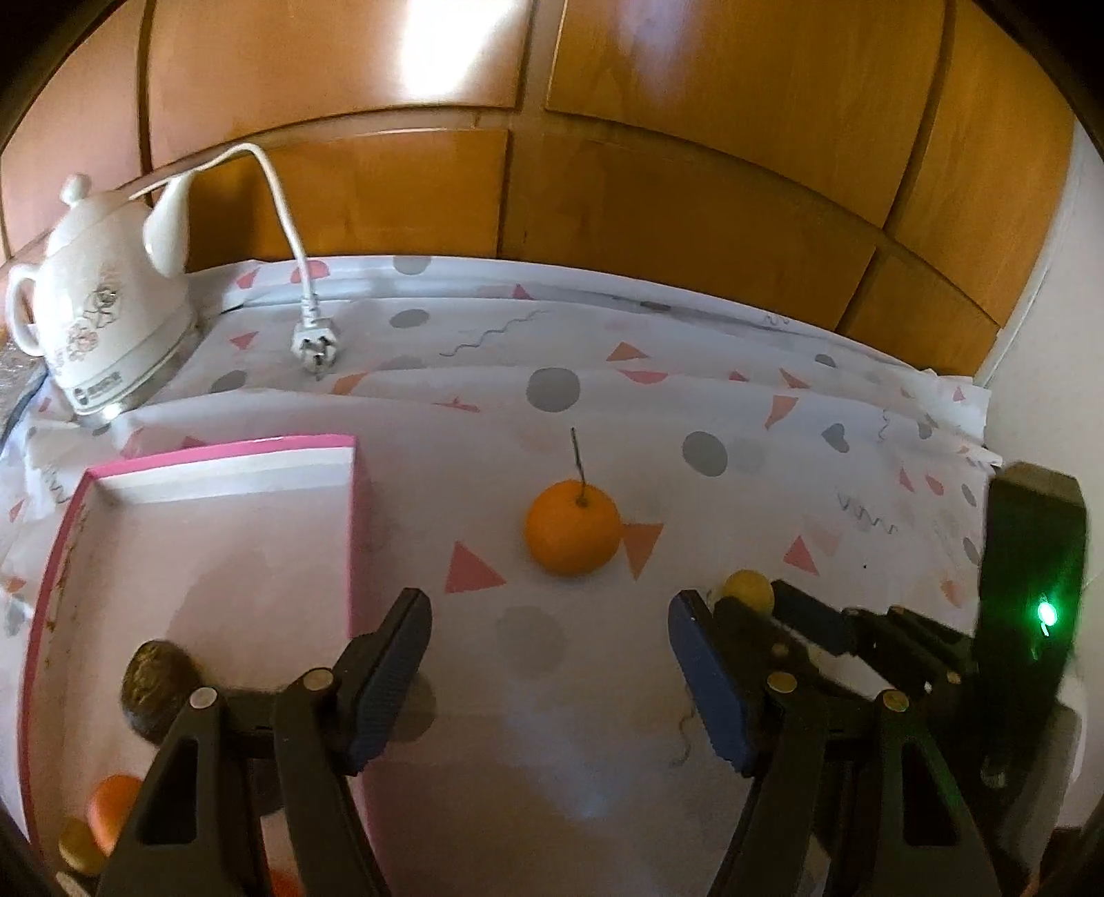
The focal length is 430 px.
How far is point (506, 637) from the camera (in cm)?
15.6
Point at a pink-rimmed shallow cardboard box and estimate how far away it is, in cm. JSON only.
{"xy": [232, 553], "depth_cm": 15.0}
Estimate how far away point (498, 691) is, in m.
0.141
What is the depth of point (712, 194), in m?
0.285
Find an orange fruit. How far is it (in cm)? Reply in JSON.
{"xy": [573, 524], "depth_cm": 16.3}
